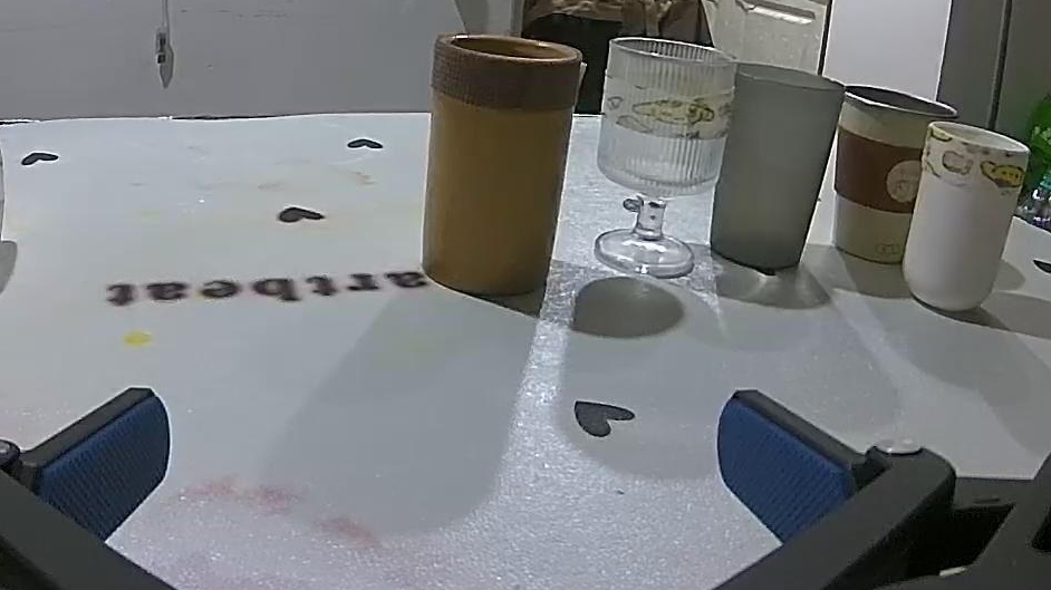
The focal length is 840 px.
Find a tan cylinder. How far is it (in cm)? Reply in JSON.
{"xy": [503, 96], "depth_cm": 37.8}
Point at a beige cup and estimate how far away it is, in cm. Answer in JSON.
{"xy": [881, 126], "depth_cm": 45.9}
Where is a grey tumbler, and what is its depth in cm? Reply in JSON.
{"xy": [782, 121], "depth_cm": 44.0}
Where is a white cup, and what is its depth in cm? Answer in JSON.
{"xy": [975, 171], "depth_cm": 38.4}
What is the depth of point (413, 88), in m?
1.37
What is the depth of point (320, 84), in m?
1.33
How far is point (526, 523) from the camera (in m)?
0.25
